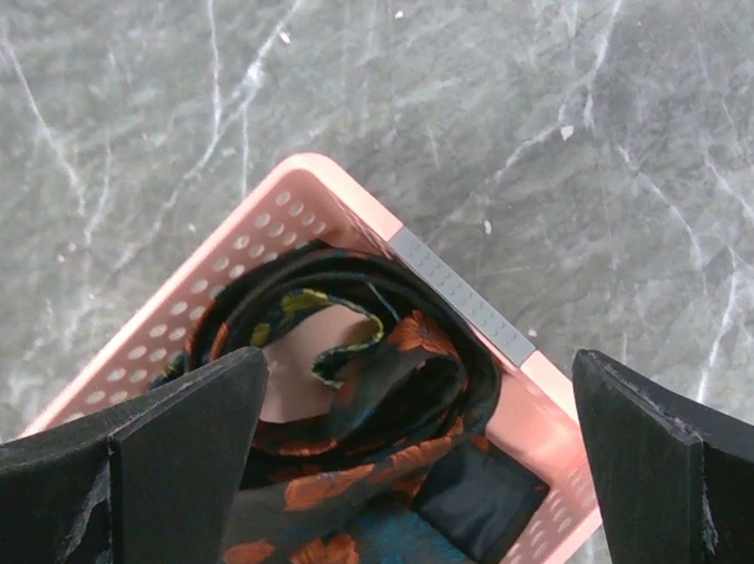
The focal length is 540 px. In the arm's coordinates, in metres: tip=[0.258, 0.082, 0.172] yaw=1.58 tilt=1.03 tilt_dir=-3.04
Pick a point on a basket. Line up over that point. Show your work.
Basket: at (274, 212)
Spot straight below the gripper: (465, 372)
Error right in the image ≈ -0.090 m
Error up in the image ≈ 0.078 m
Image right, in the arm's axes = (cos(yaw), sin(yaw)) = (cos(1.58), sin(1.58)) = (-0.009, 1.000)
Image up, in the arm's axes = (-sin(yaw), cos(yaw)) = (-1.000, -0.009)
Move = error right · image right + error up · image up = -0.090 · (-0.009, 1.000) + 0.078 · (-1.000, -0.009) = (-0.077, -0.091) m
Goal = tip + move = (0.258, 0.082) + (-0.077, -0.091) = (0.181, -0.009) m
Distance to move = √((-0.077)² + (-0.091)²) = 0.119 m
Lined up to begin with (within 0.02 m)? 0.119 ≥ 0.02, so no
